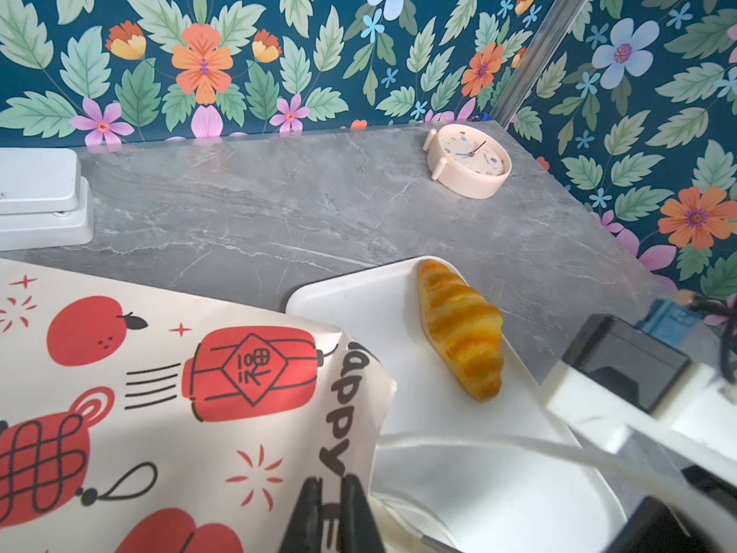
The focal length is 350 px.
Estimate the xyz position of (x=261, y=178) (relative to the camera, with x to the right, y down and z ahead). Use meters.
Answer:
(-0.139, -0.117, 0.446)

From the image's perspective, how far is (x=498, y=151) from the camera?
0.60 m

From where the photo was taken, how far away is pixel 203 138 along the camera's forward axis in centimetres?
47.1

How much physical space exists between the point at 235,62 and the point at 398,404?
0.43m

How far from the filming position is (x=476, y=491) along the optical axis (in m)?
0.29

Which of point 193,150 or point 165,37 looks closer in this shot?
point 165,37

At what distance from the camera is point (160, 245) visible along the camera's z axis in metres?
0.34

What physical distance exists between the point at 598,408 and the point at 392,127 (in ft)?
1.86

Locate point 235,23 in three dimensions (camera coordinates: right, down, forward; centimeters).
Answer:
(-15.8, -27.7, 41.5)

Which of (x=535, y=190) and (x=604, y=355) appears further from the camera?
(x=535, y=190)

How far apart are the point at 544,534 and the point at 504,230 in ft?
1.18

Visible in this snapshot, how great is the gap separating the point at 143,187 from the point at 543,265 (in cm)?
52.0

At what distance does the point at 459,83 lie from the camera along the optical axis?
67.4cm

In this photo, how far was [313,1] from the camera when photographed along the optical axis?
0.45 metres

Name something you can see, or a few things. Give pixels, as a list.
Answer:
- bag (68, 385)

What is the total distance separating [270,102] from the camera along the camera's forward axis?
0.50 m

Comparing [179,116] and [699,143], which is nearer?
[179,116]

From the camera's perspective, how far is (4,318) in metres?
0.20
